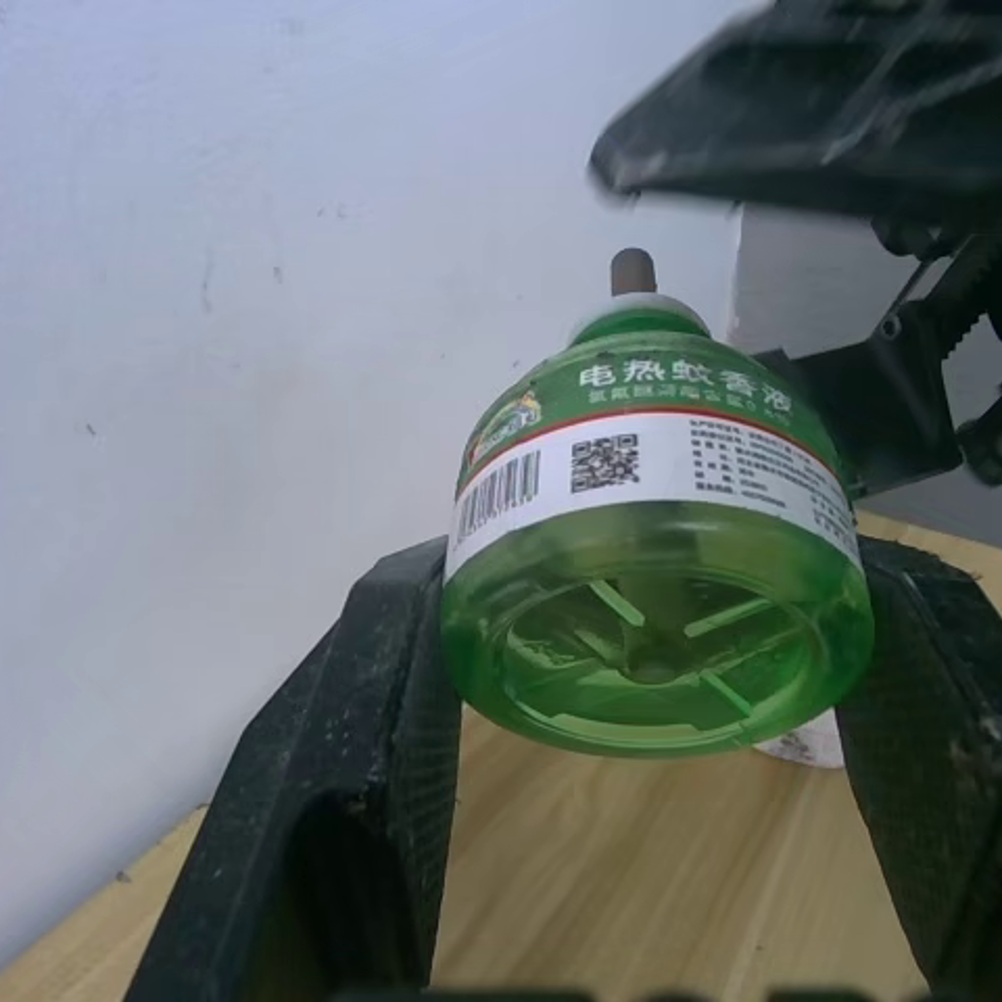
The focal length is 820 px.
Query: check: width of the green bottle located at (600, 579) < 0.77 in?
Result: Nope
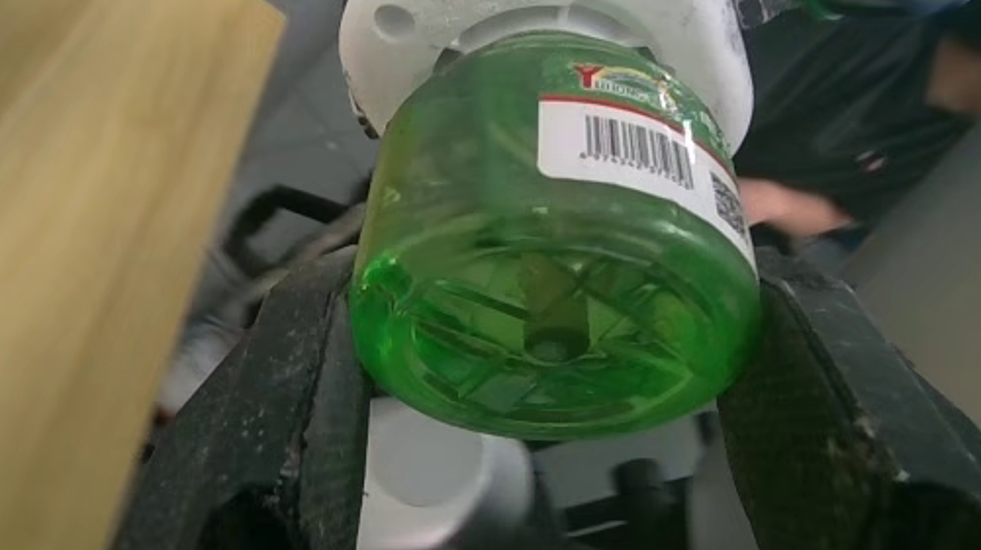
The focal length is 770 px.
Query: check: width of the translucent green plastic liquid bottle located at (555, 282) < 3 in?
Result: Yep
